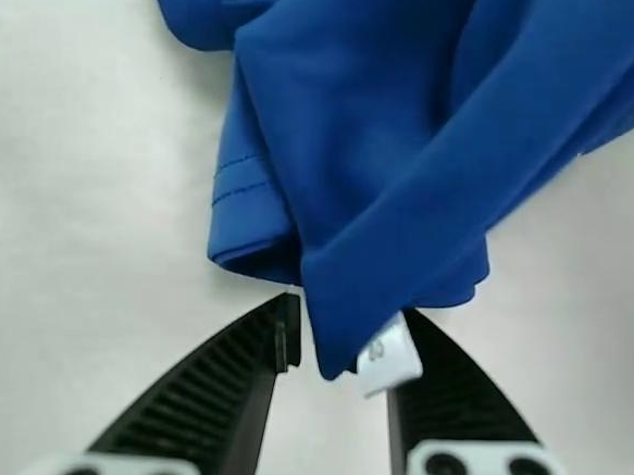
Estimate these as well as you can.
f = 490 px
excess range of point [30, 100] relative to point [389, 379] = 0.07 meters
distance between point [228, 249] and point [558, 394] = 0.12 meters
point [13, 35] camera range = 0.16 meters
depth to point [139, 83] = 0.16 meters
